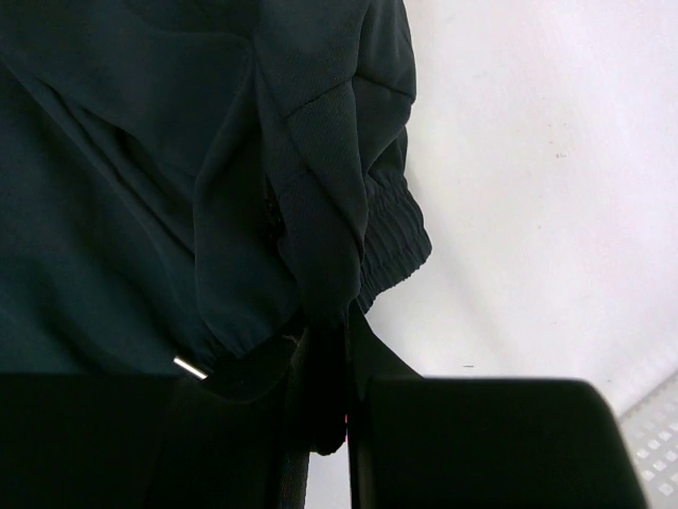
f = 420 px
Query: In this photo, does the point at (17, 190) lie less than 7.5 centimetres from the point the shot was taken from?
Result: no
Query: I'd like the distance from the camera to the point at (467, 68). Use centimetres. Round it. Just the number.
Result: 20
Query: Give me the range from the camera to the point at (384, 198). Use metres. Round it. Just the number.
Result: 0.18
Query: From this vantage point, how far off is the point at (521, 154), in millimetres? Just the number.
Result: 229
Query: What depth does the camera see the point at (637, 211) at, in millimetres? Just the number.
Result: 269
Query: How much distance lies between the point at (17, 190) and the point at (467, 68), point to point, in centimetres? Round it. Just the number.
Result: 20
